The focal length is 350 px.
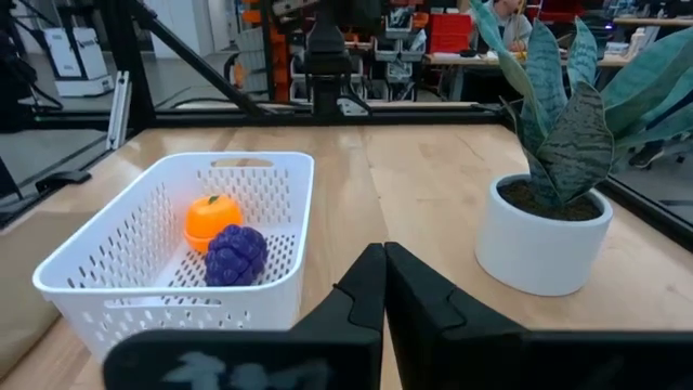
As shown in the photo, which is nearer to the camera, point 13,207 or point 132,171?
point 13,207

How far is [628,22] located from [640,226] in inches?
136.80

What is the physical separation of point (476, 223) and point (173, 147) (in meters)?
0.482

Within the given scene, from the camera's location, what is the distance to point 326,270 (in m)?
0.321

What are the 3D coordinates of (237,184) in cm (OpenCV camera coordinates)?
(-10.7, -1.2, 34.3)

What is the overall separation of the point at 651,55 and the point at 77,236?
1.383ft

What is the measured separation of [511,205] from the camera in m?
0.301

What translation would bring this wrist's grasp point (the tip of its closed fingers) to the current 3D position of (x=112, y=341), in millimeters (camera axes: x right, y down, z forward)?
(-144, 64, 88)

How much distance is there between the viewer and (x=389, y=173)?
497 millimetres

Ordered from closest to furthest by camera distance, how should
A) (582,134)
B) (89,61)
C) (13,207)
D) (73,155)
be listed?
(582,134), (13,207), (73,155), (89,61)

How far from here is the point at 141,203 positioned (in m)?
0.292

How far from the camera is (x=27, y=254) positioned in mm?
317

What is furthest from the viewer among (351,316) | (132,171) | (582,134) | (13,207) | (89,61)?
(89,61)

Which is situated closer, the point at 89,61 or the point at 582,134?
the point at 582,134

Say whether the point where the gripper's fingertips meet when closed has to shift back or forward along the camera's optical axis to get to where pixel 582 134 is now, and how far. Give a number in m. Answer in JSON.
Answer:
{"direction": "forward", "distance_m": 0.120}

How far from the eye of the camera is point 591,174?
0.845ft

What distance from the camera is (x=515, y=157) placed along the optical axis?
54.9 centimetres

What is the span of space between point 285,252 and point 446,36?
206.5cm

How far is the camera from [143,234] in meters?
0.293

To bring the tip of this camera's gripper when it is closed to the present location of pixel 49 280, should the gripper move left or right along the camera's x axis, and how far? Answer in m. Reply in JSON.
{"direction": "left", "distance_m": 0.177}

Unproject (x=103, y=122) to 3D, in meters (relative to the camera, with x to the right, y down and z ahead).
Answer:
(-0.459, -0.139, 0.652)

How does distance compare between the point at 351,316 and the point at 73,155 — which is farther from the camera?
the point at 73,155

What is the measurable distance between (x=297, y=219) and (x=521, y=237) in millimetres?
208

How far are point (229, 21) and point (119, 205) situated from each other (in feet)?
15.604

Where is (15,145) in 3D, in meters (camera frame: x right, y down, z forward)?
(-2.456, -0.379, 2.569)

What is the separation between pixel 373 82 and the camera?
2.138 metres

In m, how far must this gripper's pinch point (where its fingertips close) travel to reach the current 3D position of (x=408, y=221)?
0.289
